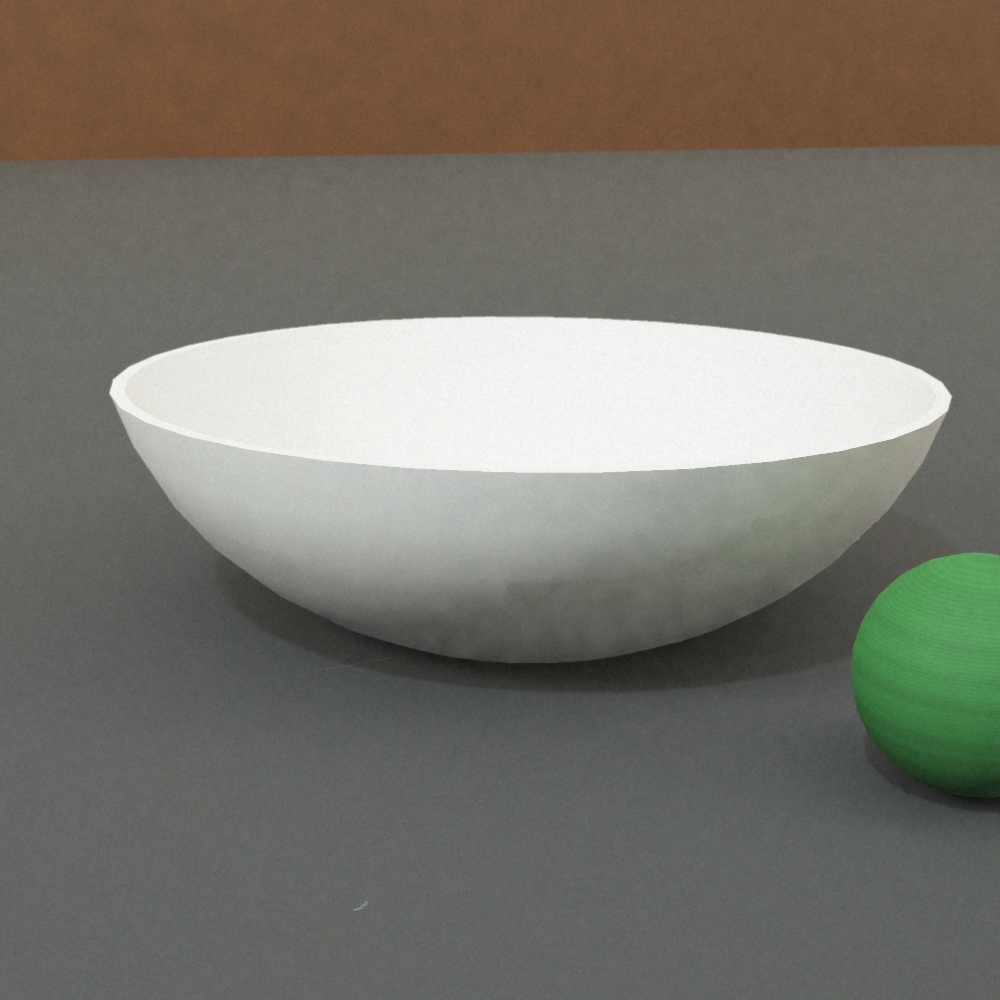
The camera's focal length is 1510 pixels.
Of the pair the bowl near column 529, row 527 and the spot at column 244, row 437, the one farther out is the spot at column 244, row 437.
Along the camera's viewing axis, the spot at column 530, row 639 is 29 cm out.
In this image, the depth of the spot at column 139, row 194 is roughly 177 cm.
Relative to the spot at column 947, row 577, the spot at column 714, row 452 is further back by 15 cm.
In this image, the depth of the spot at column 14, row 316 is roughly 80 cm.
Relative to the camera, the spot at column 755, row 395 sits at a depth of 40 cm.
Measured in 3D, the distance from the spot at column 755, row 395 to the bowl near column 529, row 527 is 16 cm.
